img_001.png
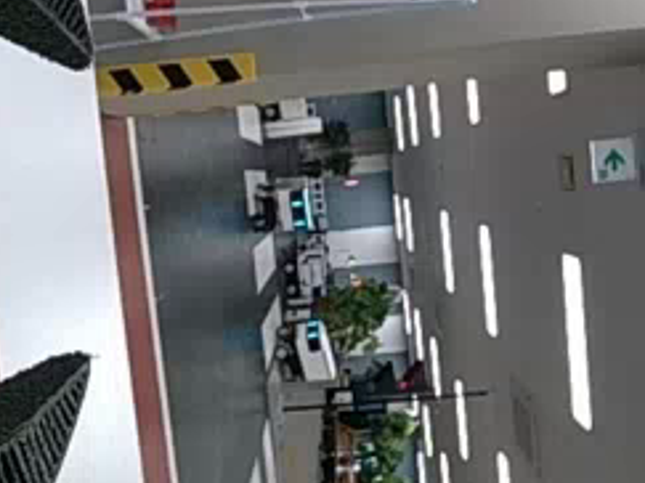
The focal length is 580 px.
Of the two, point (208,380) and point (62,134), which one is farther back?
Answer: point (208,380)
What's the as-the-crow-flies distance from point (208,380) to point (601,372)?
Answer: approx. 2.73 m
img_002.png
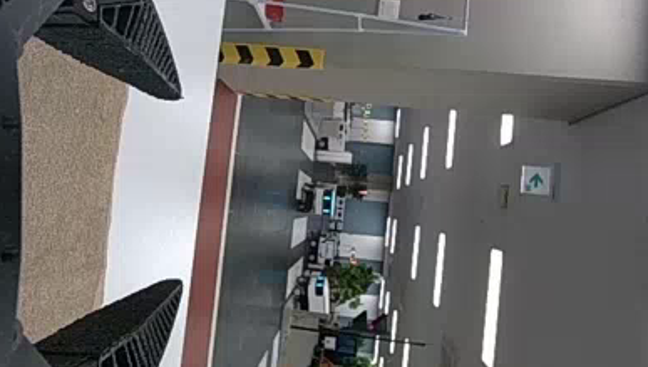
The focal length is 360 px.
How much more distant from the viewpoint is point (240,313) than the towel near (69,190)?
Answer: approx. 3.58 m
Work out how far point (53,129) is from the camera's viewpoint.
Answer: approx. 0.30 m
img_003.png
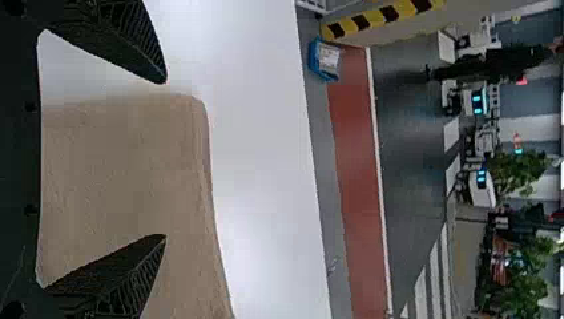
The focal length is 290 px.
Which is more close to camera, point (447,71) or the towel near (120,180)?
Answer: the towel near (120,180)
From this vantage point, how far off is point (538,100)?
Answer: approx. 10.16 m
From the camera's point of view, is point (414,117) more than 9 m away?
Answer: no
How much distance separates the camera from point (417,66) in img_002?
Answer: approx. 2.14 m
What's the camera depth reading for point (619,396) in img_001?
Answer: approx. 3.65 m
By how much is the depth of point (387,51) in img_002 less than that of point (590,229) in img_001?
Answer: 1.63 m
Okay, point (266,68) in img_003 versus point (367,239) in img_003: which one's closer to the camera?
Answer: point (266,68) in img_003
